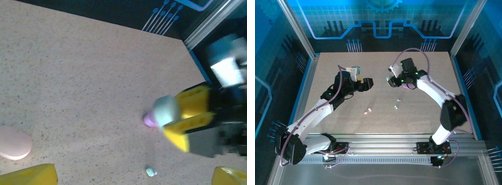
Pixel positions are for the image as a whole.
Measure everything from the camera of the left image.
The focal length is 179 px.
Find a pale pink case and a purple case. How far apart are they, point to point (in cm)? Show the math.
Pale pink case: at (9, 142), depth ≈ 25.5 cm
Purple case: at (149, 120), depth ≈ 42.7 cm
Offset in the image plane ≈ 22.0 cm
Depth offset = 42.7 - 25.5 = 17.2 cm
Distance = sqrt(offset in the image plane^2 + depth offset^2) = sqrt(22.0^2 + 17.2^2) = 27.9 cm
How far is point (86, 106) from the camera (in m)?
0.382
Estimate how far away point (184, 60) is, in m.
0.727
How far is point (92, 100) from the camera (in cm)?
39.8
